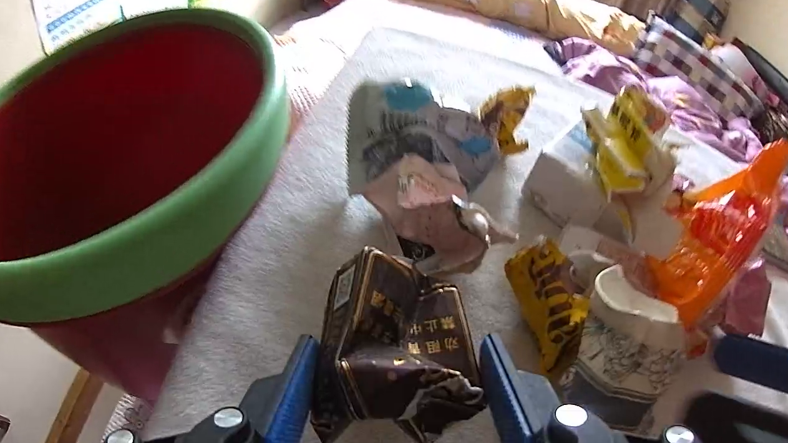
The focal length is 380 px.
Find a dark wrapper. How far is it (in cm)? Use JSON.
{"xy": [398, 357], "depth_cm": 10.4}
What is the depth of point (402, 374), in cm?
9.8
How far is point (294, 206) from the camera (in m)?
0.195
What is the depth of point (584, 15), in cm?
132.7
